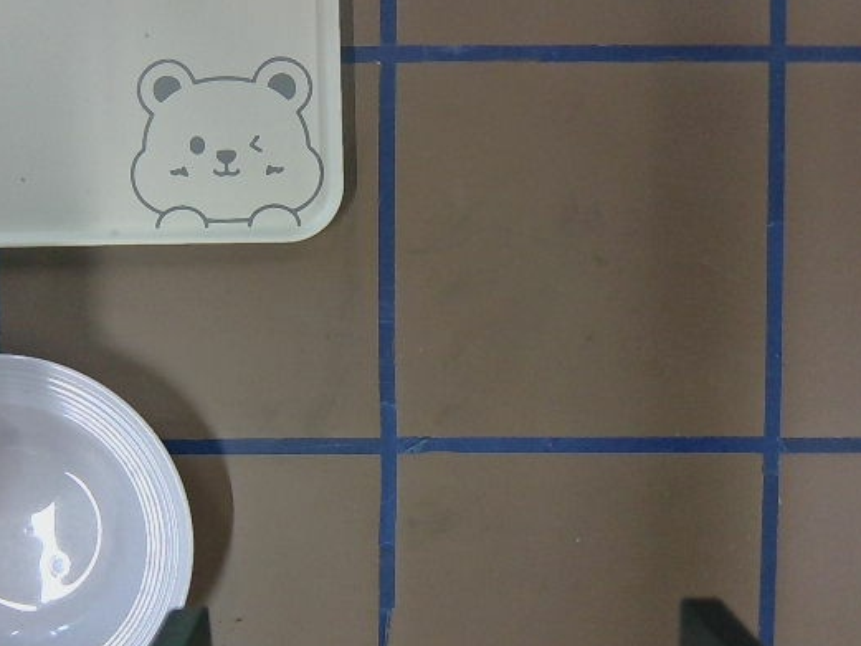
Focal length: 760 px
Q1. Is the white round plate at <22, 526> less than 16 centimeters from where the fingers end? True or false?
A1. false

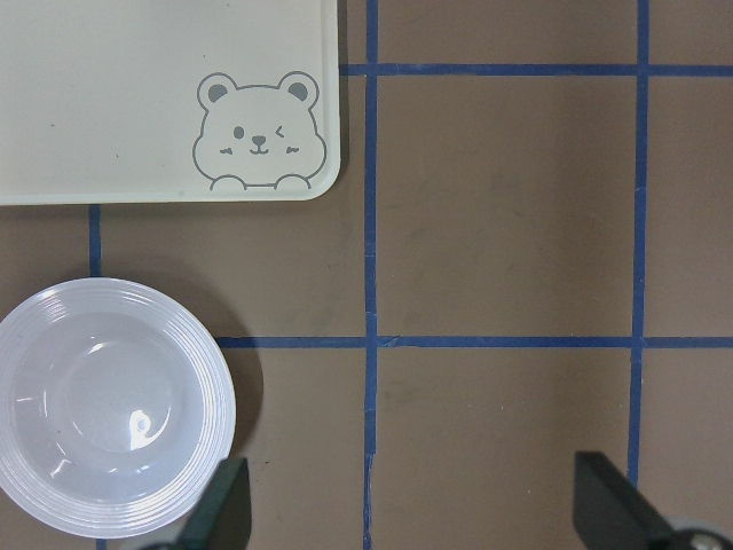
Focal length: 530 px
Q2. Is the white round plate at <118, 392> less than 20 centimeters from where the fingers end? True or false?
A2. false

